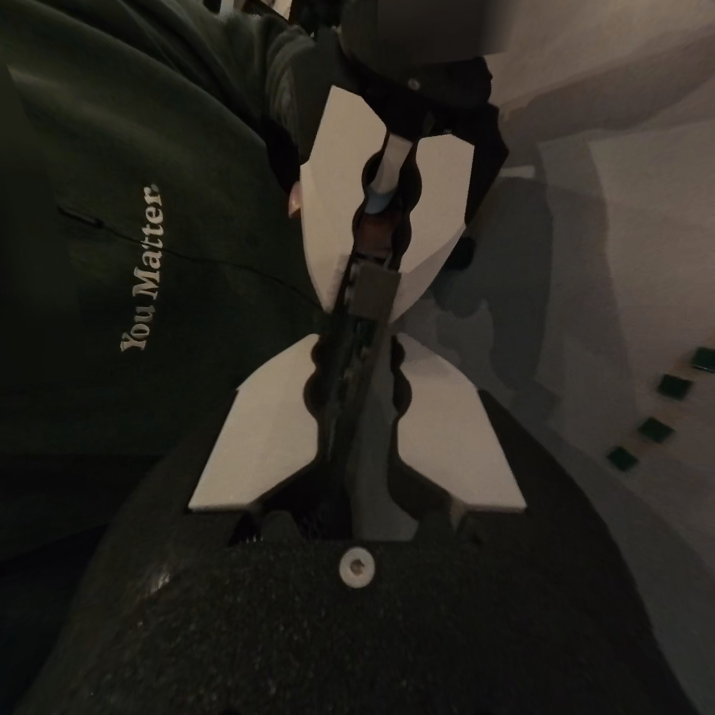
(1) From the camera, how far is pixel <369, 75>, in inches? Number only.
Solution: 4.9
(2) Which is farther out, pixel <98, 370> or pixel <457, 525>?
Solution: pixel <98, 370>
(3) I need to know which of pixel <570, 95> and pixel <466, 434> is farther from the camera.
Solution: pixel <570, 95>
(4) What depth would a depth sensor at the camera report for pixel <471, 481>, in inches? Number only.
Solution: 2.6
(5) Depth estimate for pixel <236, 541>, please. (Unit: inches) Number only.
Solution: 2.3
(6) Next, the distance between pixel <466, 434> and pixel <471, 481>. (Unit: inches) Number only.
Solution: 0.5
